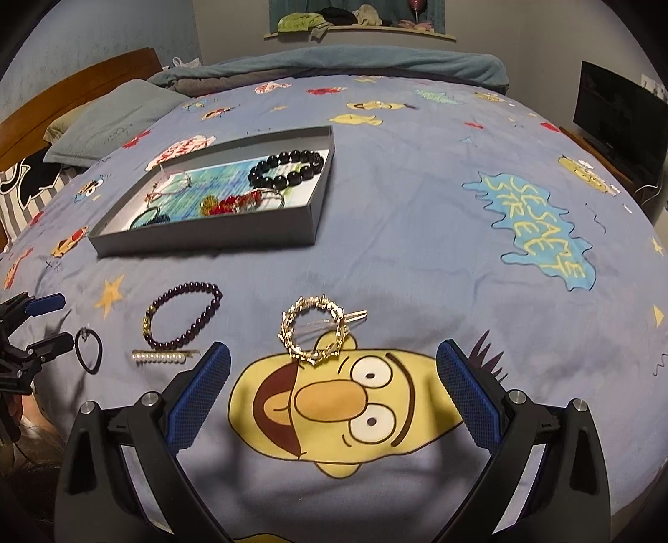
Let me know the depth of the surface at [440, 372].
~103 millimeters.
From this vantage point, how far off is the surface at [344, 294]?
~156 millimeters.
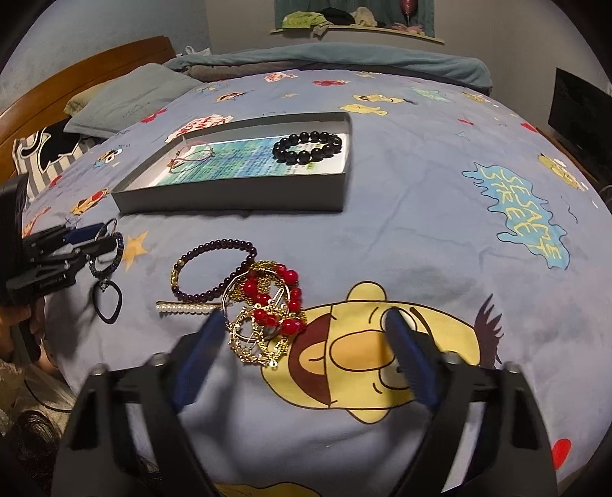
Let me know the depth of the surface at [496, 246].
~151 millimeters.
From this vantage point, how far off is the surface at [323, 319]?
~139 millimeters.
